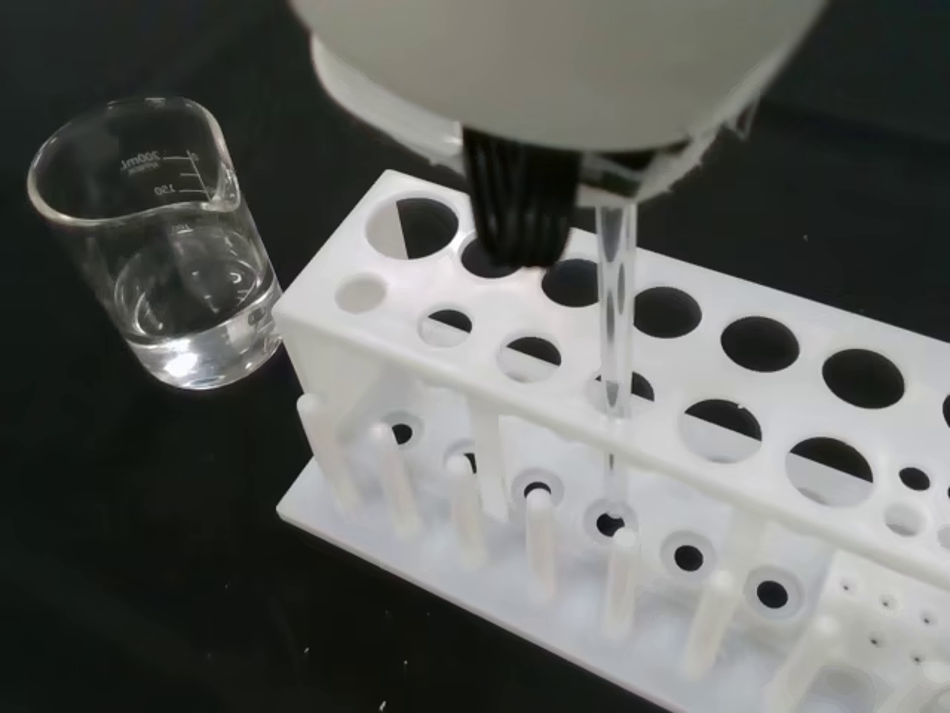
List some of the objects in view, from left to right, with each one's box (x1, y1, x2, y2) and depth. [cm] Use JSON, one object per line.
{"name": "glass beaker", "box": [27, 98, 281, 389], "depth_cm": 36.5}
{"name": "white test tube rack", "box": [275, 172, 950, 713], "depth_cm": 24.0}

